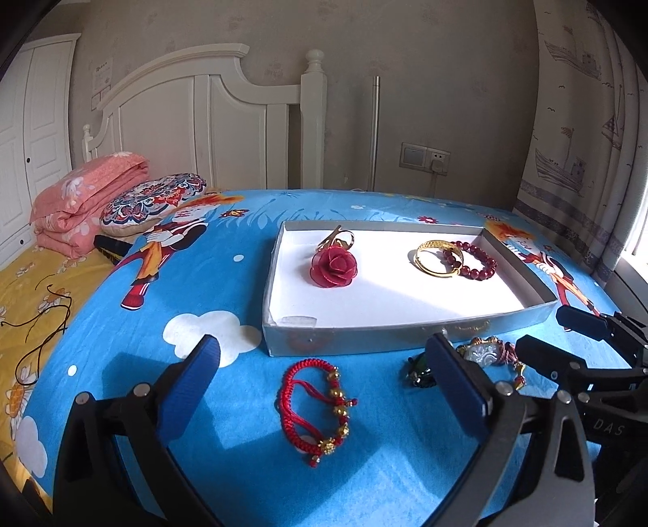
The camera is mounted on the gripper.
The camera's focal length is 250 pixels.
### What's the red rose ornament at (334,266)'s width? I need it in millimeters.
~43 mm

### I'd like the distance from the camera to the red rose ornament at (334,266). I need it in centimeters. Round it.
~23 cm

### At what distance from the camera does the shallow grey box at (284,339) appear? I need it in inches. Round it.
~6 in

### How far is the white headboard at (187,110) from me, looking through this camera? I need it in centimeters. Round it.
~74 cm

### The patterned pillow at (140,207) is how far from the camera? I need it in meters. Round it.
~0.52 m

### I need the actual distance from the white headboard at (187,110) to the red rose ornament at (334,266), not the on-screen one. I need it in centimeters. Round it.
~97 cm

